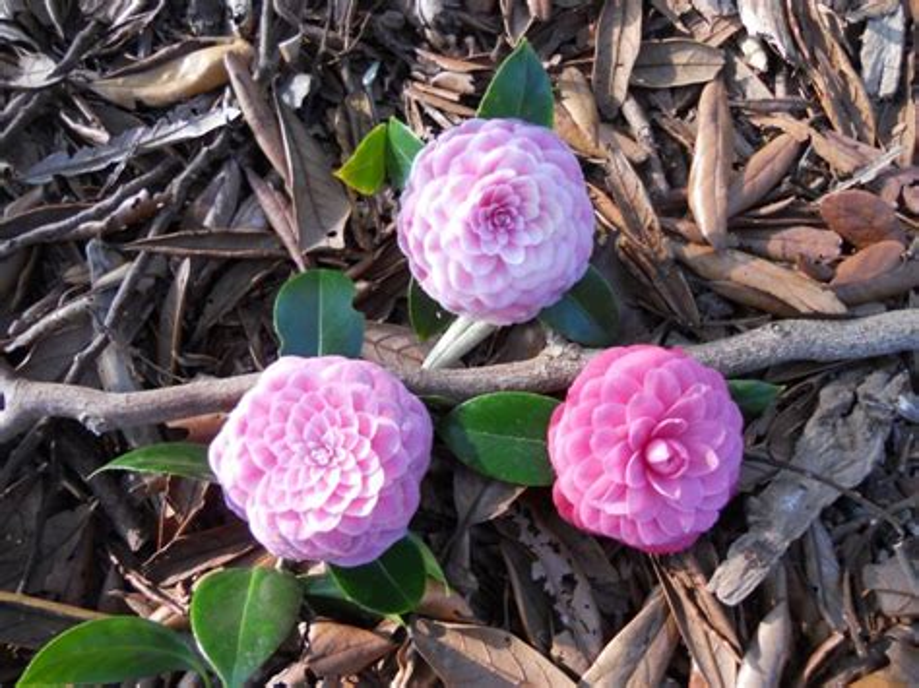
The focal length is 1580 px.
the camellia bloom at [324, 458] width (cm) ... 7.5
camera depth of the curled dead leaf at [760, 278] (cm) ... 61.3
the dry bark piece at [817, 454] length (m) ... 0.105
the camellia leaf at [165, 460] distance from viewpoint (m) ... 0.576
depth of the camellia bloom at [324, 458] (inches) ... 21.3
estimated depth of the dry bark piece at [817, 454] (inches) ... 23.4
